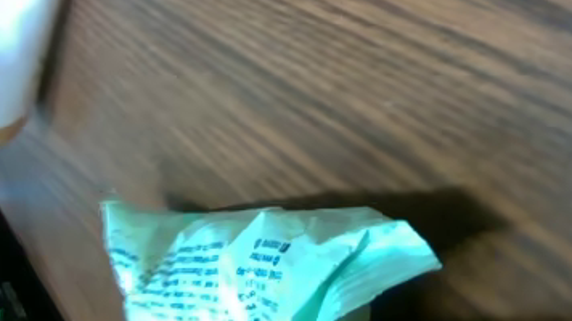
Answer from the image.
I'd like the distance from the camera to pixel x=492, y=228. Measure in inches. 2.9 in.
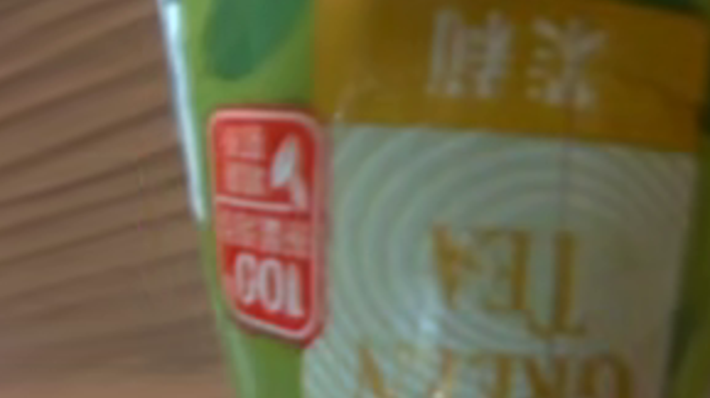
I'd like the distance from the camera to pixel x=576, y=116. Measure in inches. 2.2 in.
